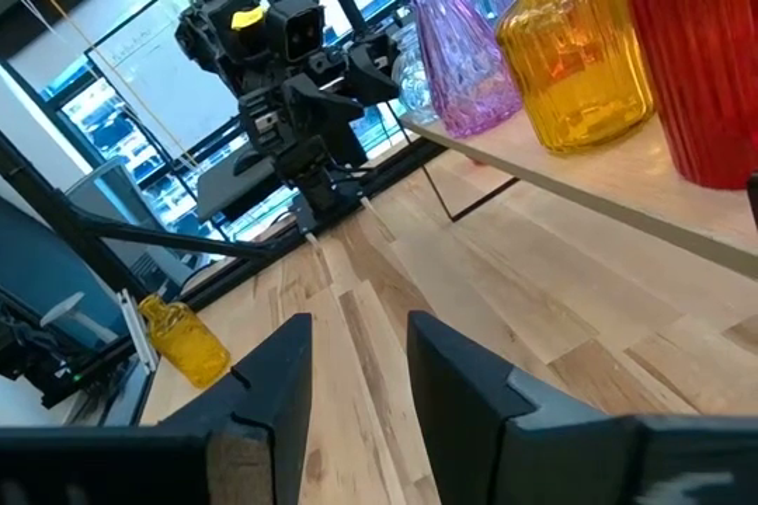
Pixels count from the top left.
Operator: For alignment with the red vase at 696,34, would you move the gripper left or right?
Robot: Right.
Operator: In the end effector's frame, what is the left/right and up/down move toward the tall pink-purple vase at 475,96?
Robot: 10.3 centimeters to the right; 4.8 centimeters up.
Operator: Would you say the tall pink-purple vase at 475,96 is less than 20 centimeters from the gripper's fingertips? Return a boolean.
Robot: False
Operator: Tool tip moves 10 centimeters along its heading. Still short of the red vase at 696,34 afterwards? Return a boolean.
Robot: False
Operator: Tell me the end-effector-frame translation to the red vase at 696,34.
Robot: 11.1 centimeters to the right; 7.1 centimeters up; 6.6 centimeters forward.
